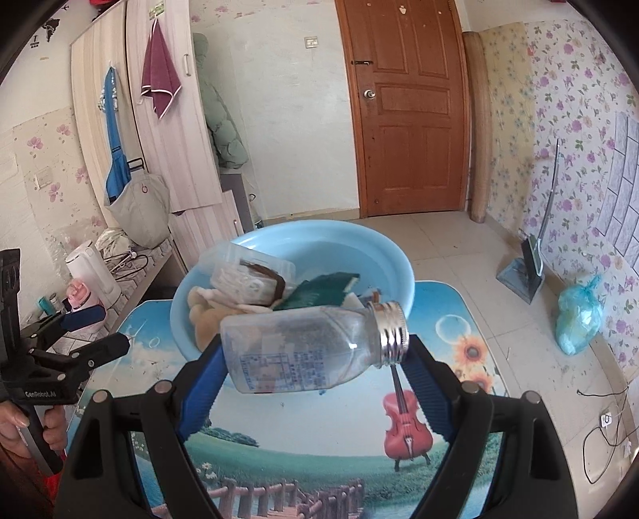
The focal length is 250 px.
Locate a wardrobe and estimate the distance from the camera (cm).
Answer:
(167,119), 67.5 cm

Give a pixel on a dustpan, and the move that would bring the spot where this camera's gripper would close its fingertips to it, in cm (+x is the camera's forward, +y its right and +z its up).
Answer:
(523, 275), offset (84.8, 112.1, 0.7)

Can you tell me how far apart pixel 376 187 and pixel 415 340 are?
5.451 ft

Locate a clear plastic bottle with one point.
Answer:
(303, 347)

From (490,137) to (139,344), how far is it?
1.973 metres

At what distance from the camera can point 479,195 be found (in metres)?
1.414

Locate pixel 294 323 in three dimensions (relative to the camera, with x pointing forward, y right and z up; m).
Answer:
(0.101, -0.009, -0.023)

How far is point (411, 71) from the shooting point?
3.574 feet

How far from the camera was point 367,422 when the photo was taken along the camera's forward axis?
7.62 inches

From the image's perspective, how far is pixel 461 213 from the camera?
1652 mm

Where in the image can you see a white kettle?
(92,272)

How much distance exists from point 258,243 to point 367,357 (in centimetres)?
27.1

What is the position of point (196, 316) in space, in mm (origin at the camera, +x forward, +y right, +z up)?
(208, -113, -44)

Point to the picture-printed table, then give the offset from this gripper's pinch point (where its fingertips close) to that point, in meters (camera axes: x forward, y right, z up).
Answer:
[340,418], offset (0.072, 0.021, -0.105)

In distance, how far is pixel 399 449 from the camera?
0.165m

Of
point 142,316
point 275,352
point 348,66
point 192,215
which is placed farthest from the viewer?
point 348,66

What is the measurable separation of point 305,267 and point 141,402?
0.974 feet

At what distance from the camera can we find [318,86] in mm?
1186

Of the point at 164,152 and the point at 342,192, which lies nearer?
the point at 164,152

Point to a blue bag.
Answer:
[578, 315]

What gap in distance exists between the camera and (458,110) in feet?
3.997

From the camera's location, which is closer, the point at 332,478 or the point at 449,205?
the point at 332,478

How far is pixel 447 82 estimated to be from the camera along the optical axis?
3.619ft
